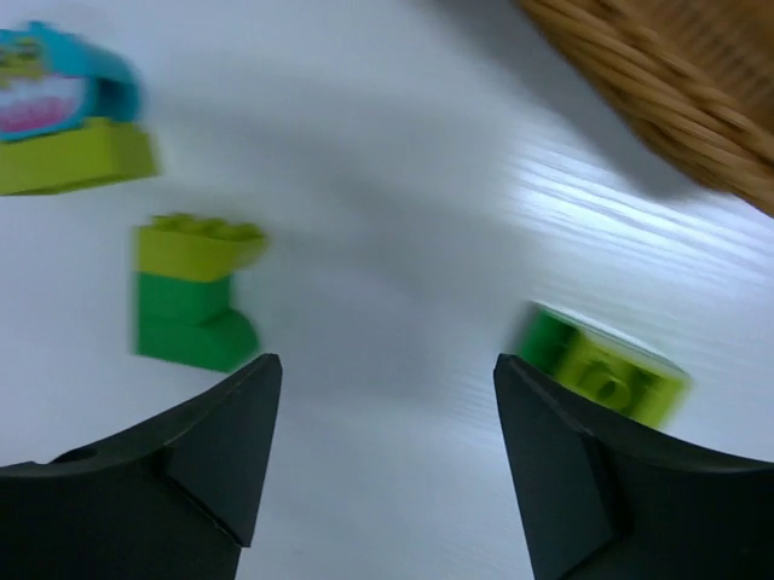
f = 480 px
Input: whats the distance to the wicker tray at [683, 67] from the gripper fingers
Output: ~118 mm
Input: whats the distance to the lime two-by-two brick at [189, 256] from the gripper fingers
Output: ~101 mm
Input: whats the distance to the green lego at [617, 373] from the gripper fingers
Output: ~92 mm
